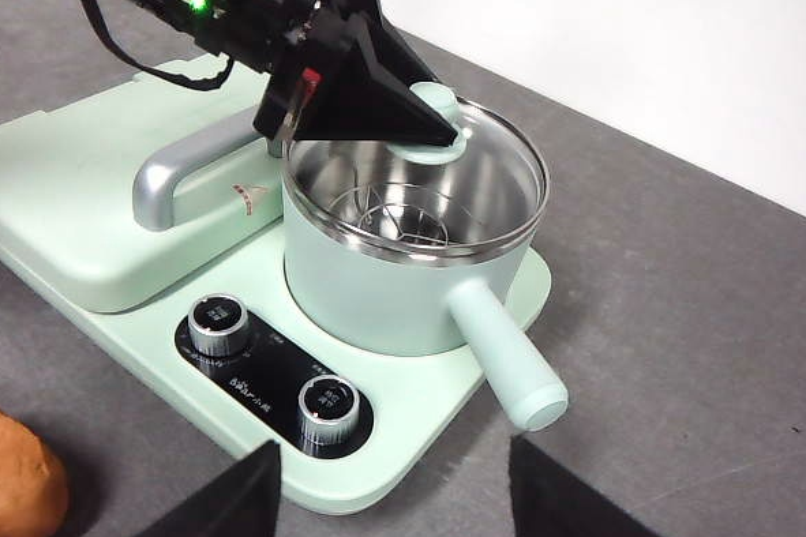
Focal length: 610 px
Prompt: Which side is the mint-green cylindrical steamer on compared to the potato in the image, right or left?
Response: right

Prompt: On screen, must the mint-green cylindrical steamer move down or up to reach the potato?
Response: down

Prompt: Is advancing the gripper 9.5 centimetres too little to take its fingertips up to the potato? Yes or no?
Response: yes

